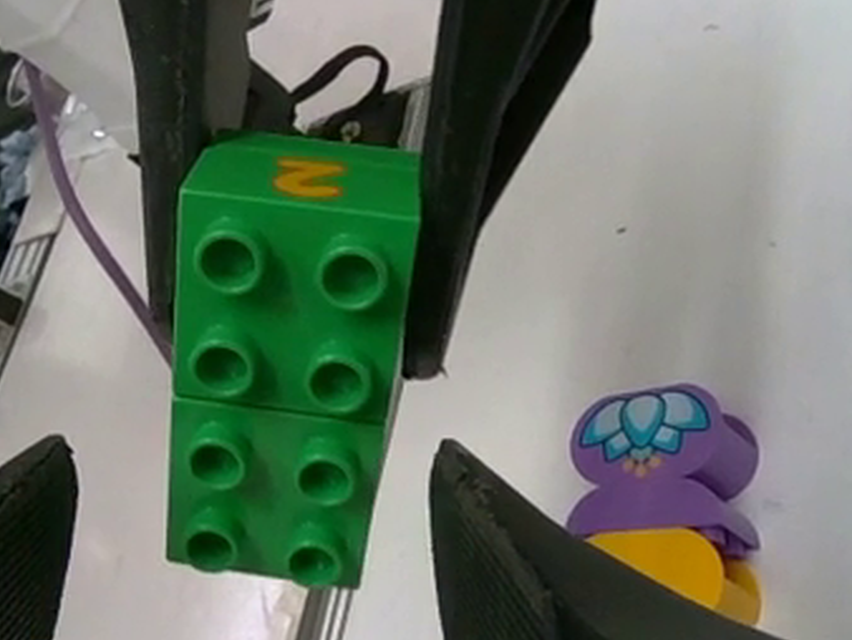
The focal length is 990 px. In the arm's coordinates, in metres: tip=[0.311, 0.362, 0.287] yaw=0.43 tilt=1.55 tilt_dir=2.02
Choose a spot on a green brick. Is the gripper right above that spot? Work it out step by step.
Green brick: pixel (273, 490)
Where the gripper would land: (251, 462)
Error right in the picture ~ 0.003 m
Error up in the picture ~ -0.005 m
Picture right, in the arm's axes = (cos(yaw), sin(yaw)) = (cos(0.43), sin(0.43)) = (0.909, 0.417)
Picture up, in the arm's axes = (-sin(yaw), cos(yaw)) = (-0.417, 0.909)
Move = error right * picture right + error up * picture up = 0.003 * (0.909, 0.417) + (-0.005) * (-0.417, 0.909) = (0.005, -0.003) m
Goal = tip + move = (0.311, 0.362) + (0.005, -0.003) = (0.316, 0.359) m
Length of the move = sqrt(0.005**2 + (-0.003)**2) = 0.006 m
Lined up (within 0.02 m)? 0.006 < 0.02, so yes
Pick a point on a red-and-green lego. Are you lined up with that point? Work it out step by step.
Red-and-green lego: pixel (301, 225)
Where the gripper would land: (251, 462)
Error right in the picture ~ 0.031 m
Error up in the picture ~ 0.013 m
Picture right, in the arm's axes = (cos(yaw), sin(yaw)) = (cos(0.43), sin(0.43)) = (0.909, 0.417)
Picture up, in the arm's axes = (-sin(yaw), cos(yaw)) = (-0.417, 0.909)
Move = error right * picture right + error up * picture up = 0.031 * (0.909, 0.417) + 0.013 * (-0.417, 0.909) = (0.023, 0.025) m
Goal = tip + move = (0.311, 0.362) + (0.023, 0.025) = (0.334, 0.387) m
Length of the move = sqrt(0.023**2 + 0.025**2) = 0.034 m
Lined up (within 0.02 m)? 0.034 >= 0.02, so no
